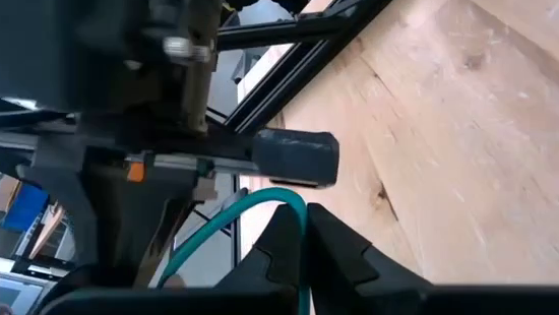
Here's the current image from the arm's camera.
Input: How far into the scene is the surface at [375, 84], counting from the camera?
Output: 0.320 metres
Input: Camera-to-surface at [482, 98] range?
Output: 0.229 metres
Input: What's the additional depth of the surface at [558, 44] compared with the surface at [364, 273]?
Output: 0.144 metres
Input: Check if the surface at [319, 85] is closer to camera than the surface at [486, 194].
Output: no
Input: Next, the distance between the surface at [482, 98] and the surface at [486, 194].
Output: 0.071 metres
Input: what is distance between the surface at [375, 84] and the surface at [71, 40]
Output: 0.281 metres
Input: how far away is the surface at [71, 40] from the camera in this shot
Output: 0.084 metres
